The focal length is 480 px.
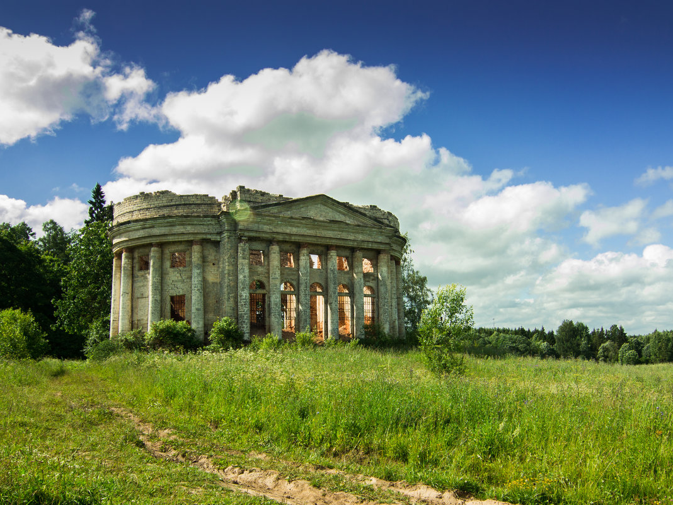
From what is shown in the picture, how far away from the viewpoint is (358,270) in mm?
31612

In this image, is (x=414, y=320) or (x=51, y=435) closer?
(x=51, y=435)

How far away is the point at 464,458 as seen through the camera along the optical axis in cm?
791

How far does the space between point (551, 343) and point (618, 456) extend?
7239 centimetres

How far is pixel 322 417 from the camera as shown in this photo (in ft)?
31.0

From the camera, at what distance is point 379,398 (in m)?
10.1

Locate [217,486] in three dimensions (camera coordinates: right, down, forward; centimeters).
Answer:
(-172, 338, 691)

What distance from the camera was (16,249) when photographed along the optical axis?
1466 inches

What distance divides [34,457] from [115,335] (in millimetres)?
24011

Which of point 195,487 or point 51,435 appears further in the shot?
point 51,435

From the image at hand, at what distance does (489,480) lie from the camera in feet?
24.2

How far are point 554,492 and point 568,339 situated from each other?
67437 millimetres

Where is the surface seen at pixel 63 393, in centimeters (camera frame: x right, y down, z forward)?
(-820, 423, 1436)

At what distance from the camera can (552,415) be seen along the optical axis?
8922 millimetres

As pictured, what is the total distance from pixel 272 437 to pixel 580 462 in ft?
17.5

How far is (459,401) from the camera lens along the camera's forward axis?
9.76 metres

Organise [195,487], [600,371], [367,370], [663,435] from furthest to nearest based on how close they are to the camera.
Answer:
[600,371] > [367,370] > [663,435] > [195,487]

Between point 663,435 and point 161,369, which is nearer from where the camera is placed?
point 663,435

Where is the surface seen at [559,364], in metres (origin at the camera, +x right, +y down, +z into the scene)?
(10.18, 5.10, 21.85)

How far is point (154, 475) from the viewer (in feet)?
23.4

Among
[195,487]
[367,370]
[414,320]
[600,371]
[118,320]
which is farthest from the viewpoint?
[414,320]

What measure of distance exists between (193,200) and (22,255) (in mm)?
18940

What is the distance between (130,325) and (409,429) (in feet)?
77.8
